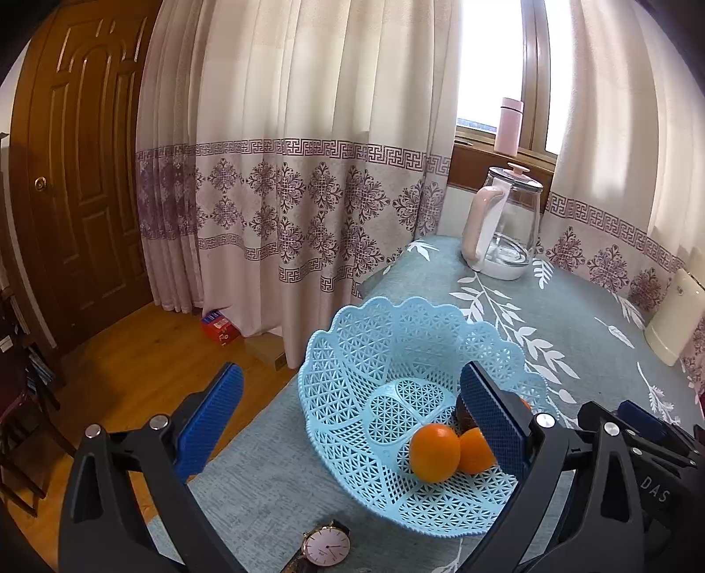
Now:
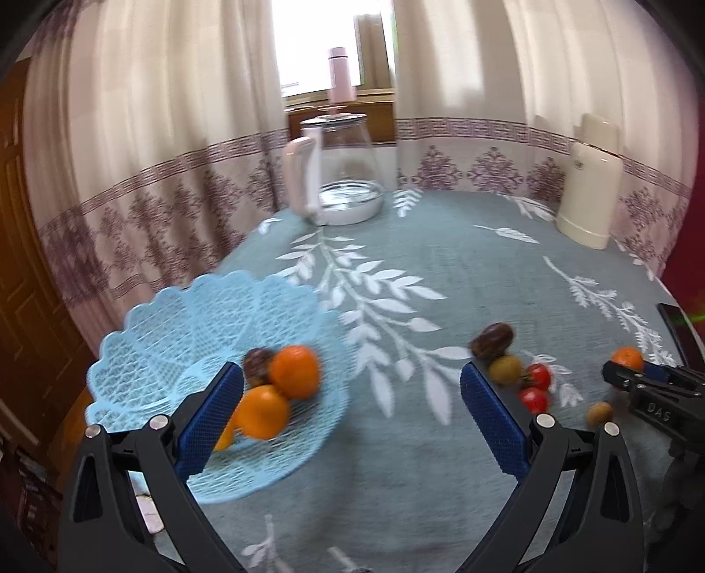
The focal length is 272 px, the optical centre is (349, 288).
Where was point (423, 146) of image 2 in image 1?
[565, 225]
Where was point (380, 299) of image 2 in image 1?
[538, 364]
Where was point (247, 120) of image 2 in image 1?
[418, 137]
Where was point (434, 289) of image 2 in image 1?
[572, 368]
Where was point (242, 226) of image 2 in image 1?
[374, 234]
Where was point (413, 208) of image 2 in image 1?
[549, 282]
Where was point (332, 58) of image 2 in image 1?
[506, 108]
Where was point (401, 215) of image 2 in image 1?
[541, 286]
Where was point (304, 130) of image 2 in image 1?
[494, 179]
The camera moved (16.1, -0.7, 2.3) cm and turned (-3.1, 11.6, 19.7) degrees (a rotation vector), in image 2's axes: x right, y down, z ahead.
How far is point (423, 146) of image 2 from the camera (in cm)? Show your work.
In image 1: (565, 225)
Lens distortion: too large to triangulate
Estimated depth ≈ 54.4 cm
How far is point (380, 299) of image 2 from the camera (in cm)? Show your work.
In image 1: (538, 364)
Lens distortion: too large to triangulate
Estimated depth ≈ 29.6 cm
